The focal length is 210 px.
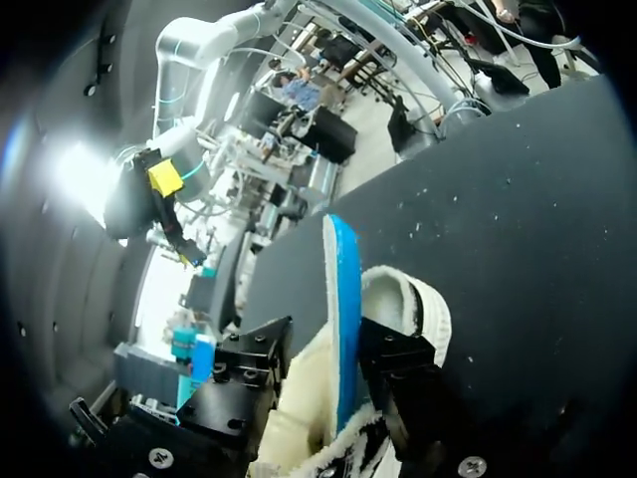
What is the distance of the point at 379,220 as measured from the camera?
0.232 meters

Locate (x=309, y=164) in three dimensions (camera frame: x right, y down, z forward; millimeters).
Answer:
(-157, -796, 1990)

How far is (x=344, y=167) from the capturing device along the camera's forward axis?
6.887ft

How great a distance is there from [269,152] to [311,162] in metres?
0.561

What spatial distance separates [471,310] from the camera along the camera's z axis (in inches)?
4.51

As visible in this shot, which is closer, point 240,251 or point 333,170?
point 240,251

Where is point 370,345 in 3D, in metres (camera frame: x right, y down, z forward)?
(0.020, 0.043, 0.082)

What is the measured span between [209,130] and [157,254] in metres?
3.486

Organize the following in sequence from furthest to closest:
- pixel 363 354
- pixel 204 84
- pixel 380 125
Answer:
pixel 204 84, pixel 380 125, pixel 363 354

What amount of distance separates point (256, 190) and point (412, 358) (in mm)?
4382

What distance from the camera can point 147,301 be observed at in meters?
3.942

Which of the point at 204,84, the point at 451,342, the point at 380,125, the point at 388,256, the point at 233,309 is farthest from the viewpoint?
the point at 204,84

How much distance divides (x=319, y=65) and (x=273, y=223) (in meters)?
3.245

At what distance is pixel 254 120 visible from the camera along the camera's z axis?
1855 millimetres

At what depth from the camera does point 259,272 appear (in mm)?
572

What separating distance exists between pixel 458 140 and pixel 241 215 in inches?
168.14

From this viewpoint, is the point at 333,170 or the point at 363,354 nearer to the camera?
the point at 363,354

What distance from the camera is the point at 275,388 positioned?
0.071 metres

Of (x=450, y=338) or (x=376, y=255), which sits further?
(x=376, y=255)

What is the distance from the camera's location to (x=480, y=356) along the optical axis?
9.5cm

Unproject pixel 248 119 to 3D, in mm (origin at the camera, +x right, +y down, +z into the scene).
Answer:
(-809, -1329, 1831)

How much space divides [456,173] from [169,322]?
6256mm

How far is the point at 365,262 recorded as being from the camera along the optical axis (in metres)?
0.226
